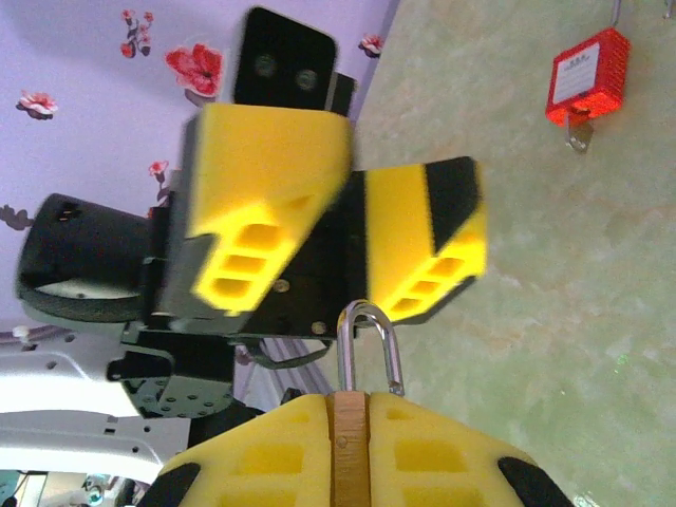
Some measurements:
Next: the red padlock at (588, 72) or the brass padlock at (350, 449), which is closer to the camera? brass padlock
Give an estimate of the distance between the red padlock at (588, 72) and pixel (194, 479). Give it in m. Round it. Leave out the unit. 0.29
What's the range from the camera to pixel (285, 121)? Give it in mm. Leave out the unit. 92
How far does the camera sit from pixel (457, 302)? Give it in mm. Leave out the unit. 322
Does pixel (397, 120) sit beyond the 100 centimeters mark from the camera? No.
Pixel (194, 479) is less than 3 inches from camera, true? Yes.
